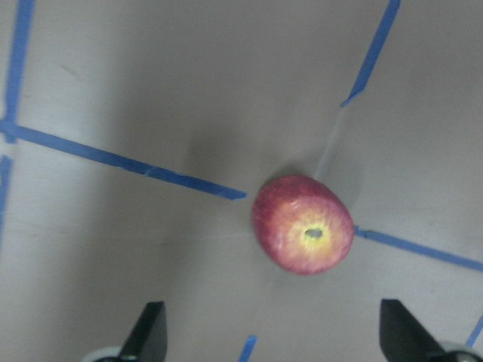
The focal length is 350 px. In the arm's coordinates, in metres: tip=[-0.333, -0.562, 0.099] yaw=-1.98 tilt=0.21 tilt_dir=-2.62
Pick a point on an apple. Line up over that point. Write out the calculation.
Apple: pixel (303, 224)
Where the gripper would land: (234, 220)
Error right in the image ~ 0.042 m
Error up in the image ~ 0.009 m
Image right, in the arm's axes = (cos(yaw), sin(yaw)) = (cos(-1.98), sin(-1.98)) = (-0.398, -0.917)
Image up, in the arm's axes = (-sin(yaw), cos(yaw)) = (0.917, -0.398)
Move = error right * image right + error up * image up = 0.042 * (-0.398, -0.917) + 0.009 * (0.917, -0.398) = (-0.008, -0.042) m
Goal = tip + move = (-0.333, -0.562) + (-0.008, -0.042) = (-0.341, -0.604) m
Distance to move = sqrt((-0.008)**2 + (-0.042)**2) = 0.043 m
Lined up to begin with (within 0.02 m)? 0.043 >= 0.02, so no
